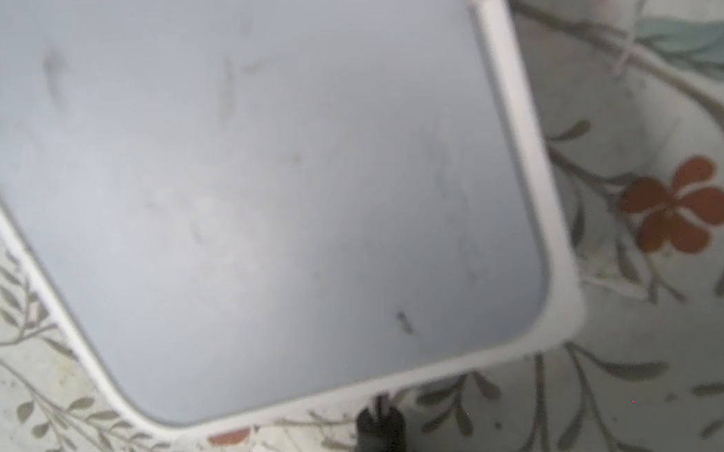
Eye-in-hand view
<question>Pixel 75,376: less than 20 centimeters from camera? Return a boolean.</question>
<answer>true</answer>
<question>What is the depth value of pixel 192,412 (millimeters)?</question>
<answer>71 millimeters</answer>
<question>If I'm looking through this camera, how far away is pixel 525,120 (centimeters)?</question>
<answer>4.8 centimeters</answer>
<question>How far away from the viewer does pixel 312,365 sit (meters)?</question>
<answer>0.064 meters</answer>
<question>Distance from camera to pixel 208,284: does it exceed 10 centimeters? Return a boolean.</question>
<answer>false</answer>
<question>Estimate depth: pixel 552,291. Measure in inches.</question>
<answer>2.1 inches</answer>
